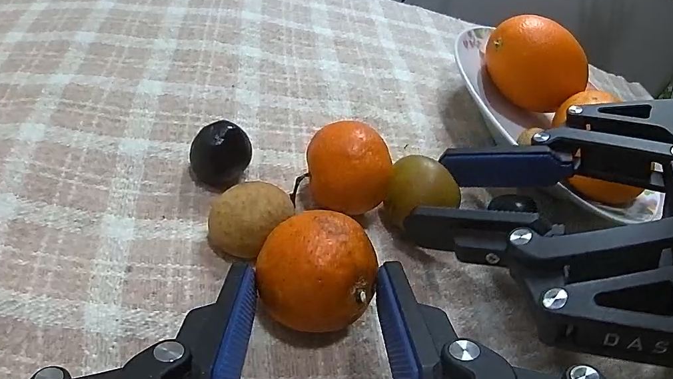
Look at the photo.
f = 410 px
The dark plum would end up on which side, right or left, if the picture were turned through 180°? Right
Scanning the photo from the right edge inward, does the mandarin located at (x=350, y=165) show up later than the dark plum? No
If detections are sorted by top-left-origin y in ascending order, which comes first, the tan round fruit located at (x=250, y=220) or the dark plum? The dark plum
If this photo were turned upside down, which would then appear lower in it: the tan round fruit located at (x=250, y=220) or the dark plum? The dark plum
